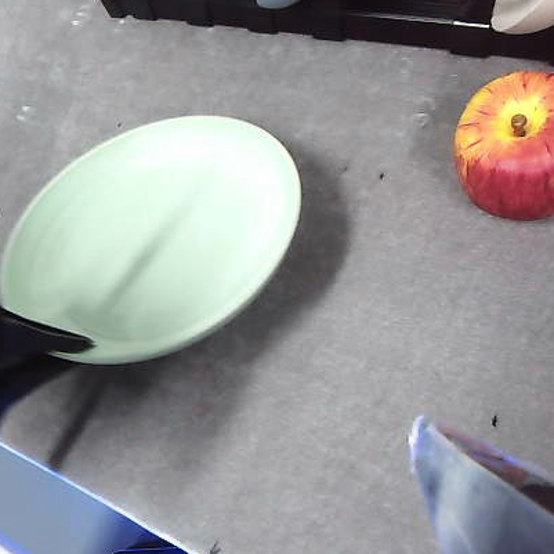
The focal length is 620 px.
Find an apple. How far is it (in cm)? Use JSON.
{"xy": [527, 142], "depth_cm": 30.4}
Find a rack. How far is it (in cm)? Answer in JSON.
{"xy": [413, 26], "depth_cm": 41.5}
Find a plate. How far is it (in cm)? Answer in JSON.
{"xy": [158, 234], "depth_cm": 44.3}
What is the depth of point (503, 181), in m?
0.313
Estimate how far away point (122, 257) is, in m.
0.446
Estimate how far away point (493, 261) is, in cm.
35.0
